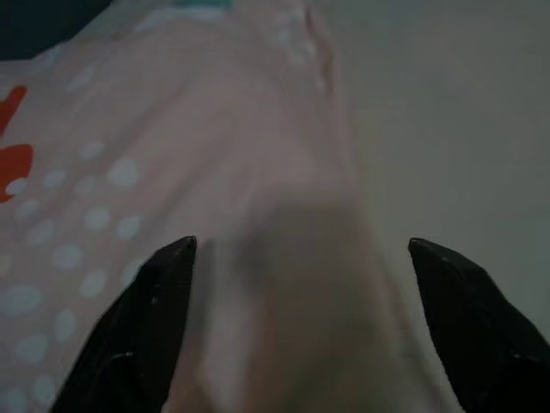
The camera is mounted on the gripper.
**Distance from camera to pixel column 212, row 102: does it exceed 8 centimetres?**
Yes

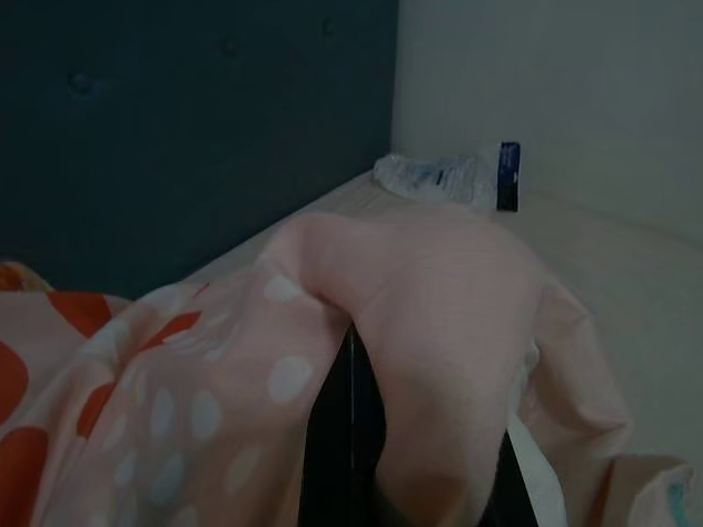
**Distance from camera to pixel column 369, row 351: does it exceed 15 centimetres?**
No

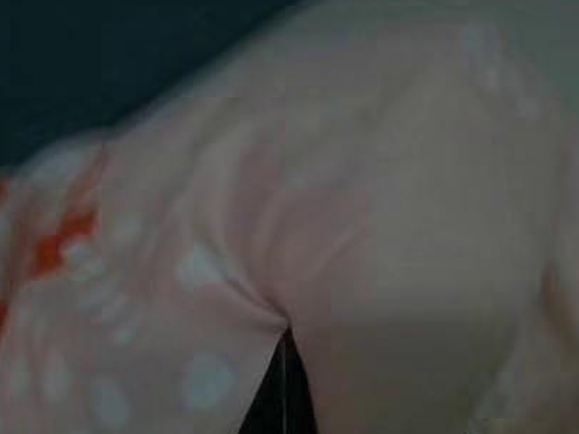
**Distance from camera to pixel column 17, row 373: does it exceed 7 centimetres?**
Yes

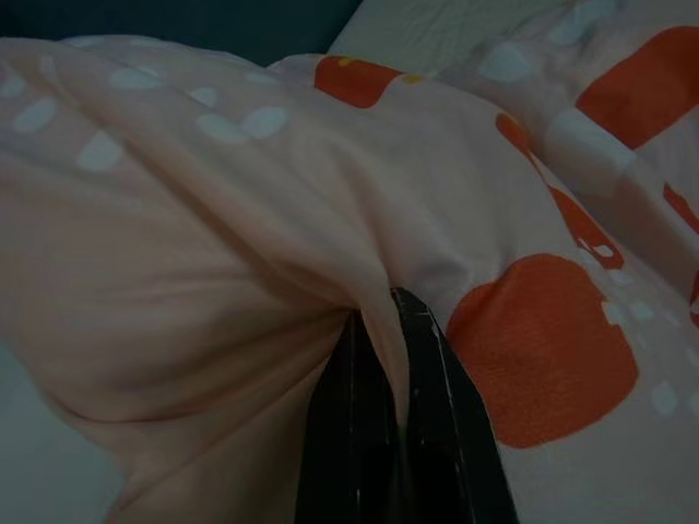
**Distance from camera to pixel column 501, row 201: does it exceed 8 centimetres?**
Yes

